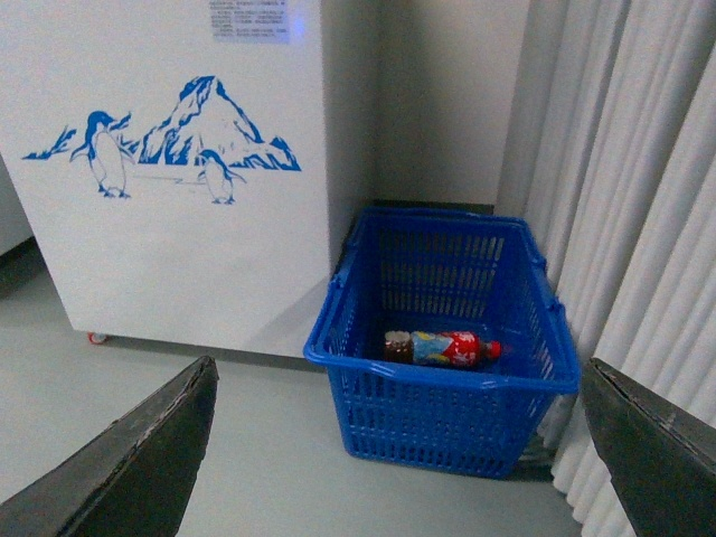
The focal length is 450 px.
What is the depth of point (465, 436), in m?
0.64
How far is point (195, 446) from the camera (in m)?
0.09
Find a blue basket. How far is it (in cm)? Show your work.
Location: (448, 430)
Endpoints: (317, 320), (576, 359)
Apparent size = √((576 − 317)² + (359 − 320)²) = 262 px
Actual size ≈ 33.6 cm
Distance = focal length × actual size ÷ apparent size = 450 × 33.6 ÷ 262 = 57.7 cm
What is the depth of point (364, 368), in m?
0.57
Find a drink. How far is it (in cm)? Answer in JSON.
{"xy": [439, 348], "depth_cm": 84.1}
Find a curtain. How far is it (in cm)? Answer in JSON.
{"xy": [627, 168], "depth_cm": 47.1}
